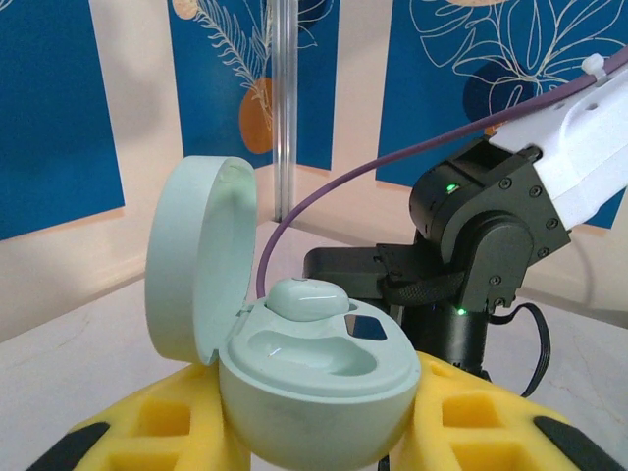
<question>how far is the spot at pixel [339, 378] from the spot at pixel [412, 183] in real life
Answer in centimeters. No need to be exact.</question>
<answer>roughly 75 cm</answer>
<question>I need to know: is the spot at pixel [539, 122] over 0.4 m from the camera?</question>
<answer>no</answer>
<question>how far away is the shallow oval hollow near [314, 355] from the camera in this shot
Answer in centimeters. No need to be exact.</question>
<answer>roughly 8 cm</answer>
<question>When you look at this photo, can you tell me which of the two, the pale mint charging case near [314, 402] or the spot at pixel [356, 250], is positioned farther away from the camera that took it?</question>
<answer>the spot at pixel [356, 250]</answer>
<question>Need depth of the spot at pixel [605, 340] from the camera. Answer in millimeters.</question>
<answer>roughly 550 mm</answer>
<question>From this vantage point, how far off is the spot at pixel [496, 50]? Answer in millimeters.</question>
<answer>roughly 622 mm</answer>
